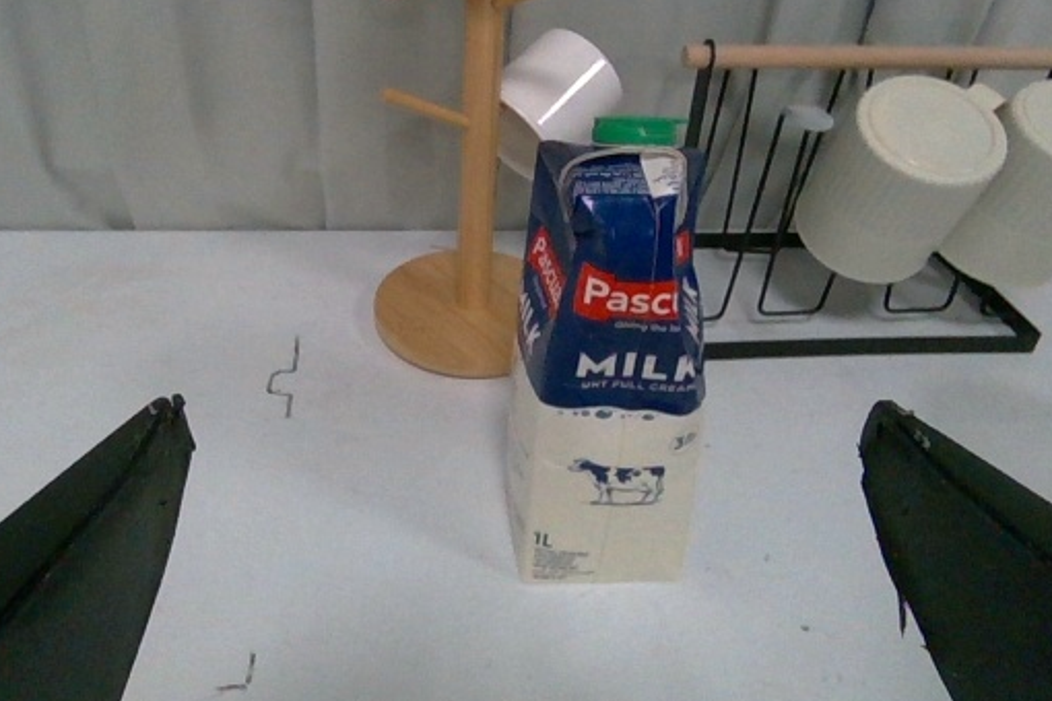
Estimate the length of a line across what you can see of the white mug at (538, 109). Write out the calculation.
True size ≈ 7.9 cm
Edge pixels: (499, 144), (603, 53)
Apparent size = √((603 − 499)² + (144 − 53)²) = 138 px
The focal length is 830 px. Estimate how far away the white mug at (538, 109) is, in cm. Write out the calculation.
Depth = focal length × true size / apparent size = 830 × 7.9 / 138 = 47.5 cm
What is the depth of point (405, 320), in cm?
51.2
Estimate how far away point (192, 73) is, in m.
0.528
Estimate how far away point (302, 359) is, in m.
0.498
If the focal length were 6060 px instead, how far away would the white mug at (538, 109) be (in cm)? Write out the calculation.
Depth = focal length × true size / apparent size = 6060 × 7.9 / 138 = 346.9 cm
